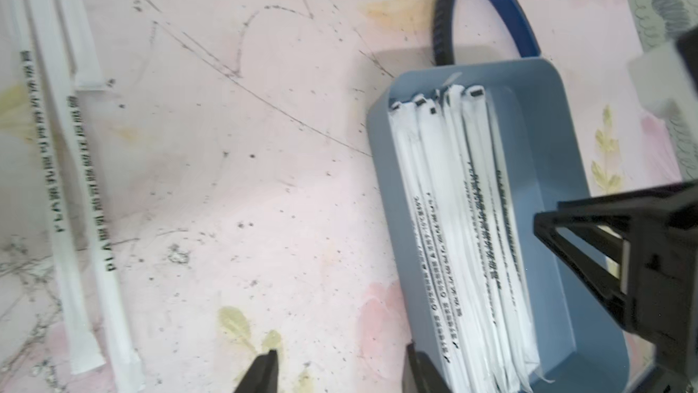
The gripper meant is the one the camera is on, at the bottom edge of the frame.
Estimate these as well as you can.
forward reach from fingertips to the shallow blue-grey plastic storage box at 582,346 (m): 0.16
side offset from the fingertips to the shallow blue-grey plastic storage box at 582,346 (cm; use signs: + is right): 22
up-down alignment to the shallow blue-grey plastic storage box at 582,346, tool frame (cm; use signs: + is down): 19
